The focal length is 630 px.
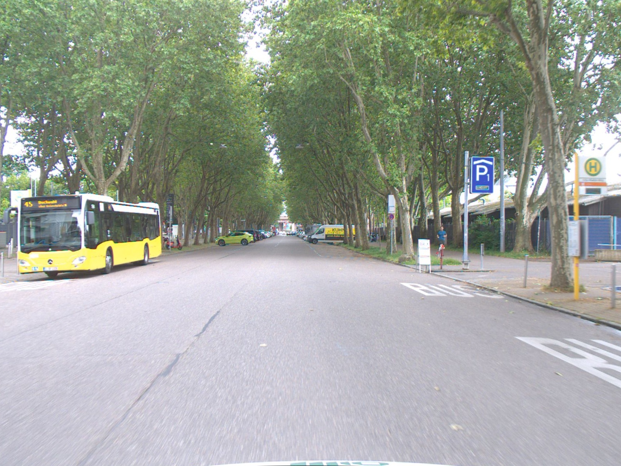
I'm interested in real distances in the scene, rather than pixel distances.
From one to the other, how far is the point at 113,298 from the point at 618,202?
3407cm

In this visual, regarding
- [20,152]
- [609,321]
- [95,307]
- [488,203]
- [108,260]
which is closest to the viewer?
[609,321]

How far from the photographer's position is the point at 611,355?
8446mm

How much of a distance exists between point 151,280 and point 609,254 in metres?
23.8

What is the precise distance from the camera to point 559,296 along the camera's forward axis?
15.9 m

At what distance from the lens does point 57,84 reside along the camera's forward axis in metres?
39.1

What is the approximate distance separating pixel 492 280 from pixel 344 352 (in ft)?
48.0

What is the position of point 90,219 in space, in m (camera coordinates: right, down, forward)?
(-8.03, -0.48, 22.78)

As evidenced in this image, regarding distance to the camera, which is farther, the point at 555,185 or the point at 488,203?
the point at 488,203

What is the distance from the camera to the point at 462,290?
18137mm

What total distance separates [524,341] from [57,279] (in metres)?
18.6

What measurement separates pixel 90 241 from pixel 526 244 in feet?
88.1

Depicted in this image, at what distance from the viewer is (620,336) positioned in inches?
405

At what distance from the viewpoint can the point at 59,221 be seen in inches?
900

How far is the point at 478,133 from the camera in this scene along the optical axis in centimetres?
4910

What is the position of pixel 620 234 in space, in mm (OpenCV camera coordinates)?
(17982, 81, 36415)

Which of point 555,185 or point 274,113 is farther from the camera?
point 274,113

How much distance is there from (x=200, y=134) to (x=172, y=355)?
1754 inches

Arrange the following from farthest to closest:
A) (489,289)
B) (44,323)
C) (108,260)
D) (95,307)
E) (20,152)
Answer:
(20,152) → (108,260) → (489,289) → (95,307) → (44,323)

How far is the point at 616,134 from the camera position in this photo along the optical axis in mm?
43657

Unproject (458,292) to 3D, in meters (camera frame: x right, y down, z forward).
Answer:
(4.11, 1.57, 17.49)

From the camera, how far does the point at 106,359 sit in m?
7.56

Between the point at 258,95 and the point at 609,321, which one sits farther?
the point at 258,95
